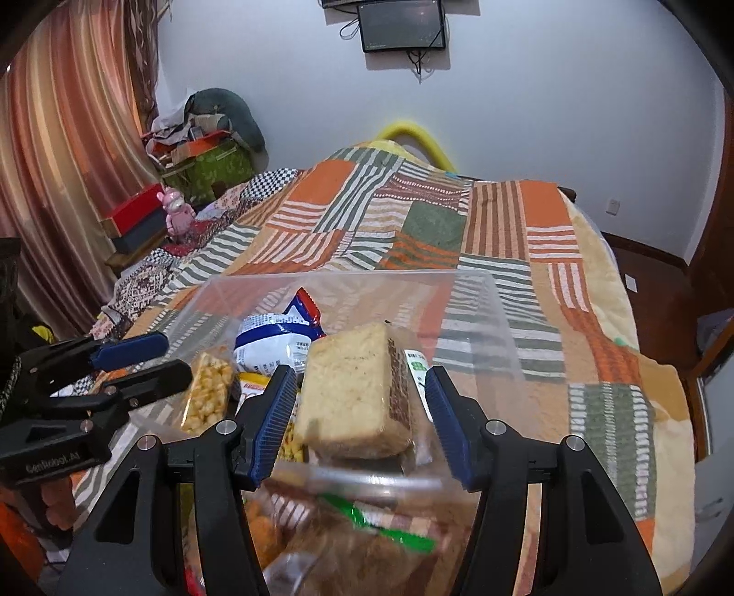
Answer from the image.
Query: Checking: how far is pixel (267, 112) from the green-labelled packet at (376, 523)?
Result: around 185.6 cm
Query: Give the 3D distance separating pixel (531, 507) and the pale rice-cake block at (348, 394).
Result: around 15.1 cm
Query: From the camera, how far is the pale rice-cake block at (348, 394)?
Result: around 14.9 cm
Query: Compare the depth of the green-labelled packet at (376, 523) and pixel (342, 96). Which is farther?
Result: pixel (342, 96)
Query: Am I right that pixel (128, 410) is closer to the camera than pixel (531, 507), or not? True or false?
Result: true
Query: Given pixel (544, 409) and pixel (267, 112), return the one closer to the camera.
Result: pixel (544, 409)
